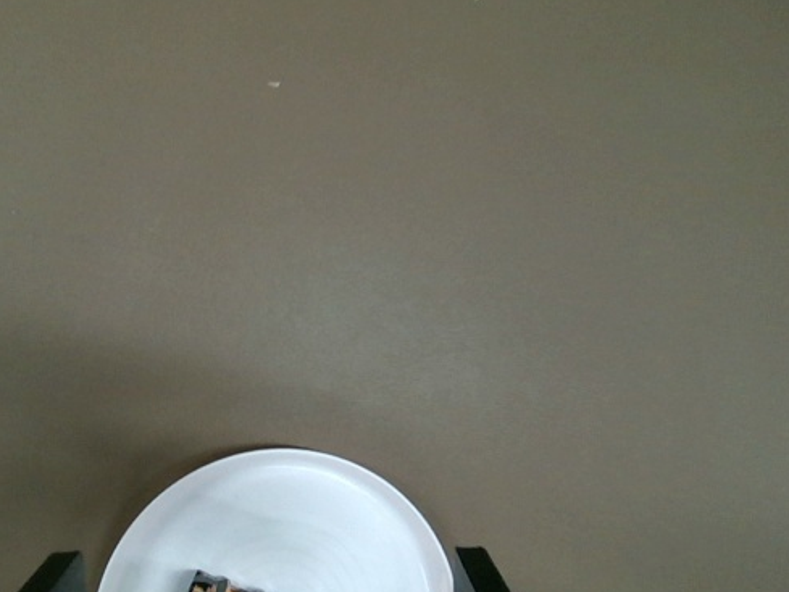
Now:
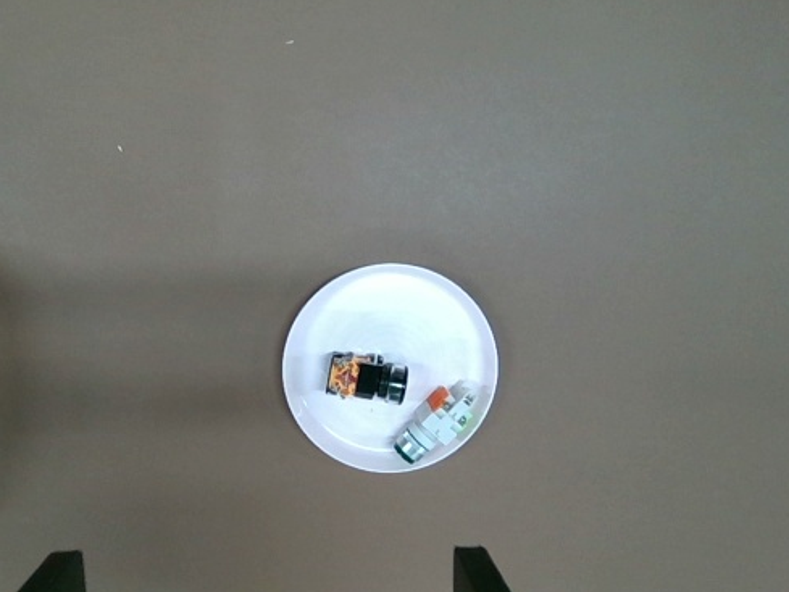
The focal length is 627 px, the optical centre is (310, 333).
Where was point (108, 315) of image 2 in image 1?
out of view
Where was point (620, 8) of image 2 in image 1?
[717, 199]
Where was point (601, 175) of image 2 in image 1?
[653, 409]
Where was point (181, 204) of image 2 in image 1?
[26, 259]
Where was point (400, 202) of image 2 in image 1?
[369, 363]
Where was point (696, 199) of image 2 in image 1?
[766, 479]
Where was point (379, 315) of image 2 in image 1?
[289, 530]
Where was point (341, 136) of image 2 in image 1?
[309, 239]
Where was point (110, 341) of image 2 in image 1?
out of view
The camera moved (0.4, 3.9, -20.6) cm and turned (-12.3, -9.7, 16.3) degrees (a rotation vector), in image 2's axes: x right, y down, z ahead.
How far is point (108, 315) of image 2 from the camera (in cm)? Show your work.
Match in image 1: out of view, so can't triangulate
Depth by eye ≈ 55.5 cm
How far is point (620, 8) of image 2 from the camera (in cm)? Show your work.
Match in image 1: (717, 199)
Lens distortion: small
Corrected for the turn = (717, 199) rotated by (12.3, 9.7, -16.3) degrees = (850, -140)
Disparity in x = 850 - 620 = 230 px
Pixels from centre = 850 - 310 = 540 px
Depth = (focal length × move right - pixels from centre × move ahead) / disparity = (627 × 0.4 - 540 × (-20.6)) / 230 = (250.8 - (-11124)) / 230 = 11374.8 / 230 = 49.5 cm
